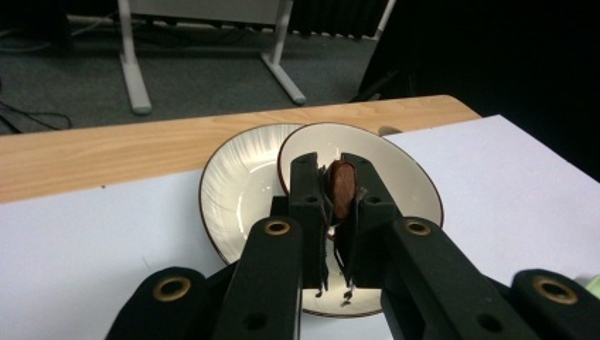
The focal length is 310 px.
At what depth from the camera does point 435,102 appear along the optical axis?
550 millimetres

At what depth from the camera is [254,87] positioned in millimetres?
1644

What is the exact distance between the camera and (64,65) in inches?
53.78

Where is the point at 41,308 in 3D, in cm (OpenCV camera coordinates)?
(-14.1, 7.5, 16.7)

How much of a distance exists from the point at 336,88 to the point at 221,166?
170.5 centimetres

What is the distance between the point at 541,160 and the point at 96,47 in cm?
186.3

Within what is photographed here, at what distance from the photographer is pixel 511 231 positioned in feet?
1.036

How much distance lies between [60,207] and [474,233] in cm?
35.1

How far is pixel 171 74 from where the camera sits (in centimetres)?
153.2

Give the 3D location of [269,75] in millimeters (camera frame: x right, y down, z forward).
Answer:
(-177, -545, 1770)

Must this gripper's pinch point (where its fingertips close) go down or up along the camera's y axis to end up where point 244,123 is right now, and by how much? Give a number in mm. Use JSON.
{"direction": "up", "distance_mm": 62}

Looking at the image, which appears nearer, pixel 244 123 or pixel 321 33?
pixel 244 123

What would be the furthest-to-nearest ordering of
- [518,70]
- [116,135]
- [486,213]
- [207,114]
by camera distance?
[207,114], [518,70], [486,213], [116,135]

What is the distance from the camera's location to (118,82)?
137.8 centimetres

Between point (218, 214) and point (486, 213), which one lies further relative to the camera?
point (486, 213)

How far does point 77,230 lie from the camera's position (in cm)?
20.2

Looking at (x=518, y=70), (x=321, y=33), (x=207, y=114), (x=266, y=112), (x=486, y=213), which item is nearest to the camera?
(x=486, y=213)

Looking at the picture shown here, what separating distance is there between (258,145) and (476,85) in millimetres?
1087

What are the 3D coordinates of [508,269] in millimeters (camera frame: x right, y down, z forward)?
(189, 90, 276)

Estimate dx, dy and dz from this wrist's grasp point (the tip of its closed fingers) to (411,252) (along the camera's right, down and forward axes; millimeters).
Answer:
(14, 10, -50)

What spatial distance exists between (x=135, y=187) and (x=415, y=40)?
4.619 ft

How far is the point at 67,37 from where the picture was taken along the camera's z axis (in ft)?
3.984

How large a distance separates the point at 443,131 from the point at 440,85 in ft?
3.082

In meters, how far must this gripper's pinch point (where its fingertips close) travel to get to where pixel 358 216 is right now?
0.033

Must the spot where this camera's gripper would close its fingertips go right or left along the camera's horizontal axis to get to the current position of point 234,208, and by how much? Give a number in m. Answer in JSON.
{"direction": "left", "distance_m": 0.060}

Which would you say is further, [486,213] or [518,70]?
[518,70]

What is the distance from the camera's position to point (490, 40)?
1.024 metres
